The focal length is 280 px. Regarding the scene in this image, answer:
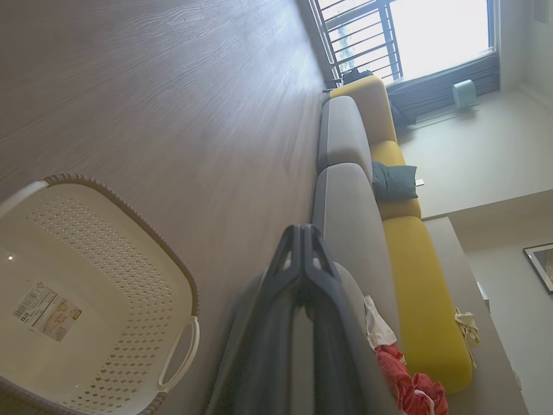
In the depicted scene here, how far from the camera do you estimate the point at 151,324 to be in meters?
0.50

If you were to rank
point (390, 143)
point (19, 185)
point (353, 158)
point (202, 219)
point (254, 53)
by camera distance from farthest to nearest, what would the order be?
point (390, 143)
point (353, 158)
point (254, 53)
point (202, 219)
point (19, 185)

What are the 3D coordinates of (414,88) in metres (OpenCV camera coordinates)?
(1.676, -1.456, 3.221)

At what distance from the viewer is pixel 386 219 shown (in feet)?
6.51

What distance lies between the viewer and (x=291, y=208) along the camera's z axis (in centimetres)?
138.3

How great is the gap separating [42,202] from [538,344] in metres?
2.42

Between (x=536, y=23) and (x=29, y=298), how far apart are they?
4.12 metres

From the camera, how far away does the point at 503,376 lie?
4.087 ft

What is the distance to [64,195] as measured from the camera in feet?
1.26

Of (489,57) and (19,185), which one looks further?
(489,57)

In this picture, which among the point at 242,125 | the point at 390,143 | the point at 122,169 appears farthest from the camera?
the point at 390,143

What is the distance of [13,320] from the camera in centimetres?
39.6

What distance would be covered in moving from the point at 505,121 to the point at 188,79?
10.655ft

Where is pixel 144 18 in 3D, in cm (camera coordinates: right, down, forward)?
(-35.2, -50.3, 76.4)

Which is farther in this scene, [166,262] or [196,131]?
[196,131]

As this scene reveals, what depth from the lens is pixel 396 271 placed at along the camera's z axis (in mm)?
1635

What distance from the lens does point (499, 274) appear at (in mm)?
1941

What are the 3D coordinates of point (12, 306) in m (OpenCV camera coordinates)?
(-0.348, 0.130, 0.398)

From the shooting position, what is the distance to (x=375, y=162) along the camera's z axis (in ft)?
7.37

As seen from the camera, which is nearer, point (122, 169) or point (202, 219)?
point (122, 169)

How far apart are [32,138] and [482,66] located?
158.25 inches

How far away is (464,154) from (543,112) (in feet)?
3.38

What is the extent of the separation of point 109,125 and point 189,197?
0.808ft
